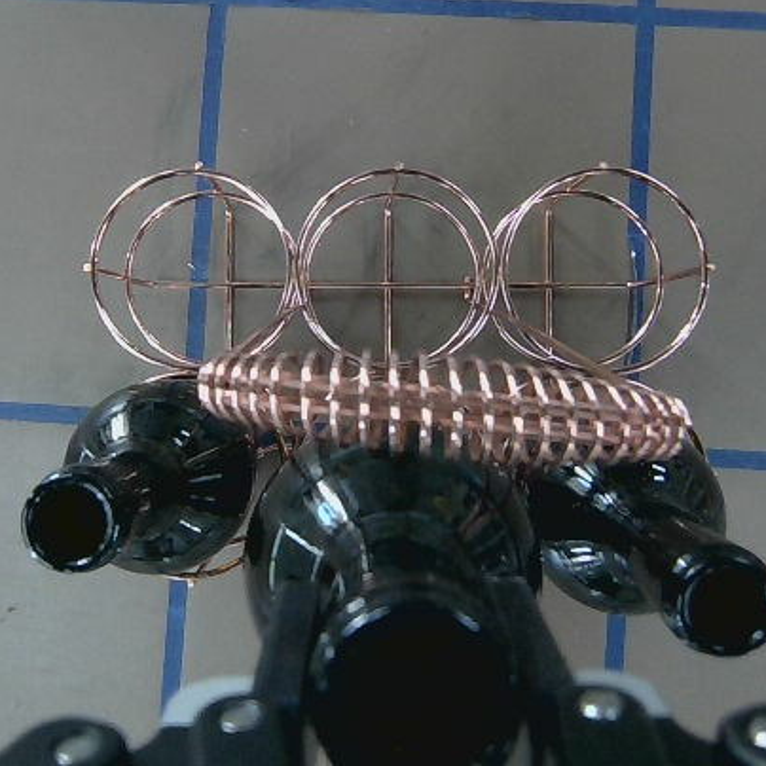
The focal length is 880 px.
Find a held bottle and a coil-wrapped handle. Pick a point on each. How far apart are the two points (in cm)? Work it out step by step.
Held bottle: pixel (416, 617), depth ≈ 11.9 cm
Coil-wrapped handle: pixel (444, 402), depth ≈ 15.6 cm
Gap in the image plane ≈ 2.6 cm
Depth gap = 15.6 - 11.9 = 3.7 cm
Straight-line distance = √(gap in the image plane² + depth gap²) = √(2.6² + 3.7²) = 4.5 cm
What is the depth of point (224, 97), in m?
0.491
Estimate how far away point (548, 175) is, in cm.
48.3
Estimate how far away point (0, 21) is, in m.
0.497
